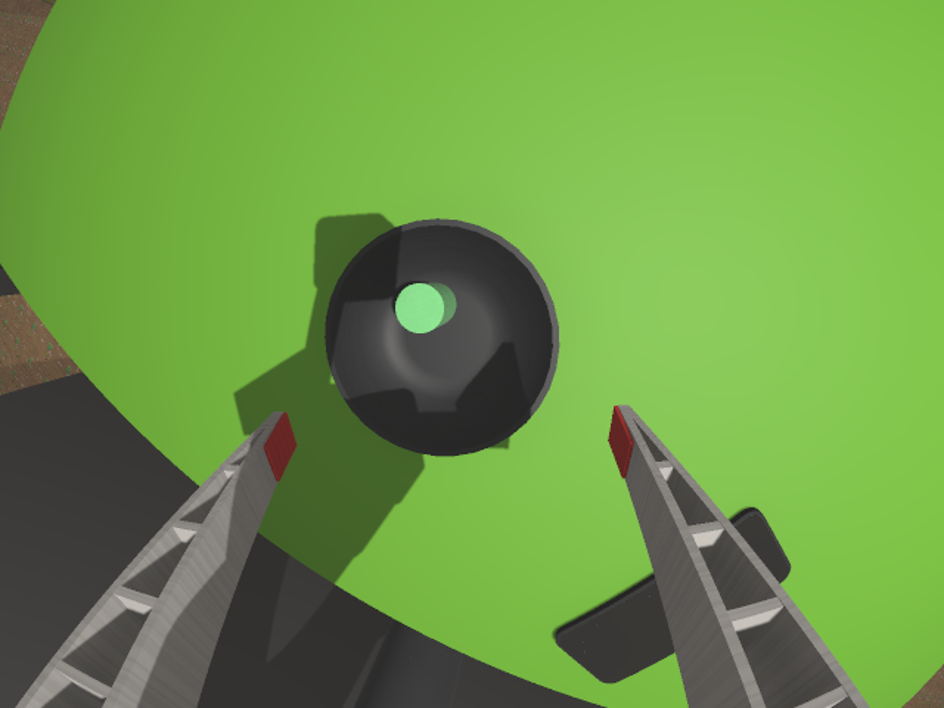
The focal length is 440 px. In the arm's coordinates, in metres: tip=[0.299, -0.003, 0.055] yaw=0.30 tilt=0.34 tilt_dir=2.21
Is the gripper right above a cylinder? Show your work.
Cylinder: at (425, 307)
Going straight down, the gripper lands at: (488, 356)
Gap right in the picture ≈ -0.024 m
Gap up in the picture ≈ 0.028 m
Picture right, in the arm's axes = (cos(yaw), sin(yaw)) = (cos(0.30), sin(0.30)) = (0.955, 0.296)
Picture up, in the arm's axes = (-sin(yaw), cos(yaw)) = (-0.296, 0.955)
Move = gap right * picture right + gap up * picture up = -0.024 * (0.955, 0.296) + 0.028 * (-0.296, 0.955) = (-0.031, 0.020) m
New position = tip + move = (0.299, -0.003) + (-0.031, 0.020) = (0.268, 0.017) m
Distance to move = sqrt((-0.031)^2 + 0.020^2) = 0.037 m
Lined up (within 0.02 m)? 0.037 >= 0.02, so no
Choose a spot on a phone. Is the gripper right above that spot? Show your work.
Phone: at (640, 620)
Going straight down, the gripper lands at: (488, 356)
Gap right in the picture ≈ 0.098 m
Gap up in the picture ≈ -0.177 m
Picture right, in the arm's axes = (cos(yaw), sin(yaw)) = (cos(0.30), sin(0.30)) = (0.955, 0.296)
Picture up, in the arm's axes = (-sin(yaw), cos(yaw)) = (-0.296, 0.955)
Move = gap right * picture right + gap up * picture up = 0.098 * (0.955, 0.296) + (-0.177) * (-0.296, 0.955) = (0.146, -0.140) m
New position = tip + move = (0.299, -0.003) + (0.146, -0.140) = (0.445, -0.143) m
Distance to move = sqrt(0.146^2 + (-0.140)^2) = 0.202 m
Lined up (within 0.02 m)? 0.202 >= 0.02, so no
